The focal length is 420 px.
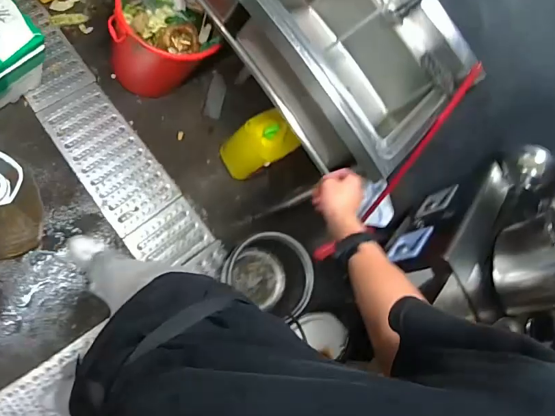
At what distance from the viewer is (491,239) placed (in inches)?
48.15

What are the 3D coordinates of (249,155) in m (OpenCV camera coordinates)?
(-0.103, -0.194, 1.557)

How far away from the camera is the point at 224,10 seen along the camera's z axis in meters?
1.21

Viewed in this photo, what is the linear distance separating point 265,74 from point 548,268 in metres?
1.08

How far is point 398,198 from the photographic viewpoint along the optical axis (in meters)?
1.86

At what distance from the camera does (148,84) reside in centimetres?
157.9

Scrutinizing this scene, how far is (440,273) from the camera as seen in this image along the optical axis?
1.11 meters

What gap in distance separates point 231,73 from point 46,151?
2.932 ft

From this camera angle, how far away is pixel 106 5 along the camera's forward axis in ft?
5.00

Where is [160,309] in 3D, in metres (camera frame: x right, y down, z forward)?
(-0.141, 0.129, 0.500)

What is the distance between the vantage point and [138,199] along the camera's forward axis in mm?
1505

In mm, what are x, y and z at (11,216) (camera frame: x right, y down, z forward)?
(-675, 39, 927)

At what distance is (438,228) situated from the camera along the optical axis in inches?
51.16

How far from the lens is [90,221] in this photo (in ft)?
4.59
